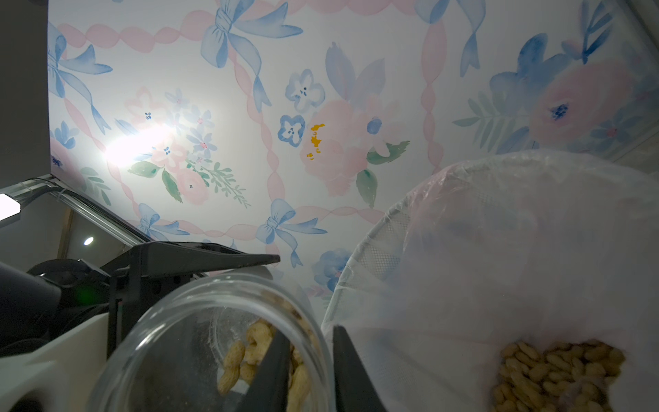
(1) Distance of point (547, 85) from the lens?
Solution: 407 mm or so.
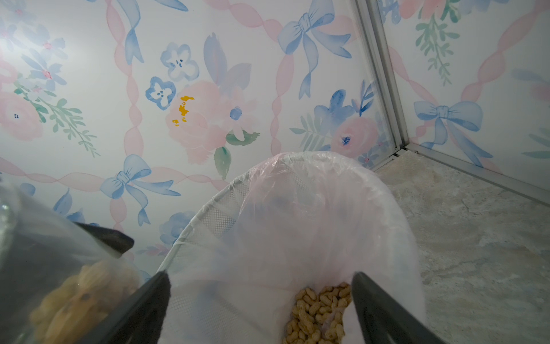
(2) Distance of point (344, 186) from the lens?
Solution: 192 mm or so.
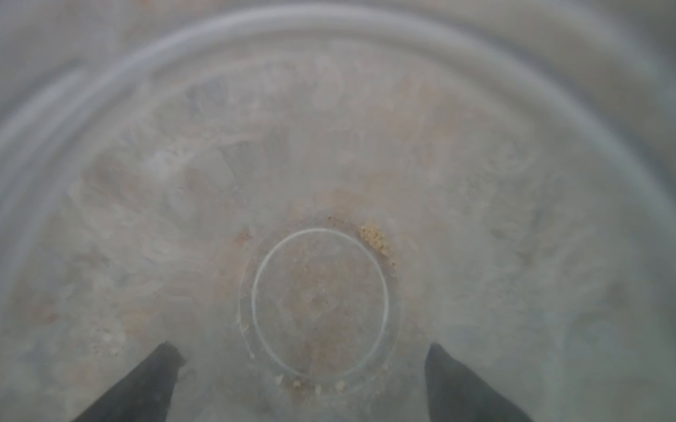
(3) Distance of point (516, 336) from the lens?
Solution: 113 mm or so.
